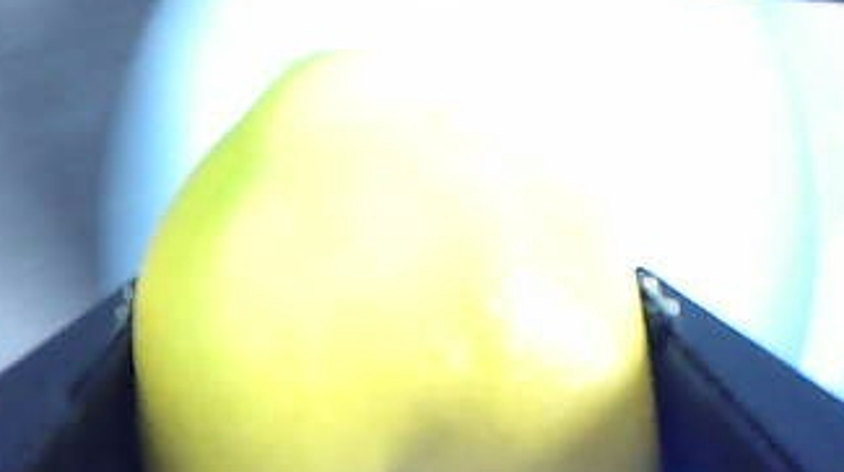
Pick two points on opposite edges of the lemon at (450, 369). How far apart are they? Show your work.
Physical size ≈ 4.7 cm
Opposite edges: (139, 384), (647, 361)
Size in the image = √((647 - 139)² + (384 - 361)²) = 509 px
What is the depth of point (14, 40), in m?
0.325
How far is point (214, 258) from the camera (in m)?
0.107
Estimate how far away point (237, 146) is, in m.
0.116
